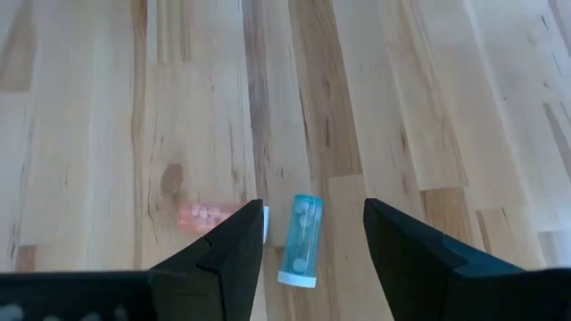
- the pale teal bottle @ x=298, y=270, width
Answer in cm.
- 2.3 centimeters.
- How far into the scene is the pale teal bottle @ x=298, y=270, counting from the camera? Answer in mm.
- 197 millimeters.
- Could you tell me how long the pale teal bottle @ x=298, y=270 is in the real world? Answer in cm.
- 6.3 centimeters.
